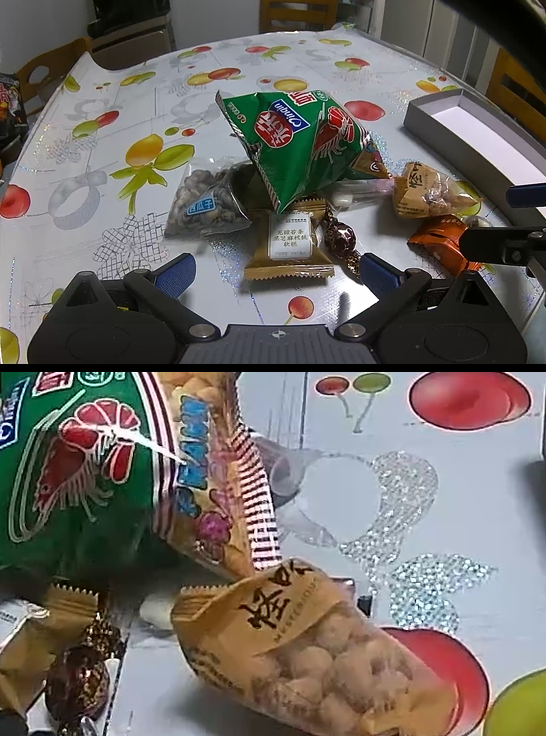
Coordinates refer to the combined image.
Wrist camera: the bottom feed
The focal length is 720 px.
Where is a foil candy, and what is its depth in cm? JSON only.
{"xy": [80, 682], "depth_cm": 24.1}
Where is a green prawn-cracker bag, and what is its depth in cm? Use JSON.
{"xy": [99, 484], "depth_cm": 23.2}
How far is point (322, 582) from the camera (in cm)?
21.0
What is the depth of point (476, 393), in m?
0.343
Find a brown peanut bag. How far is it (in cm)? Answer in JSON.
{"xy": [321, 667], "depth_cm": 20.1}
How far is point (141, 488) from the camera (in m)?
0.231
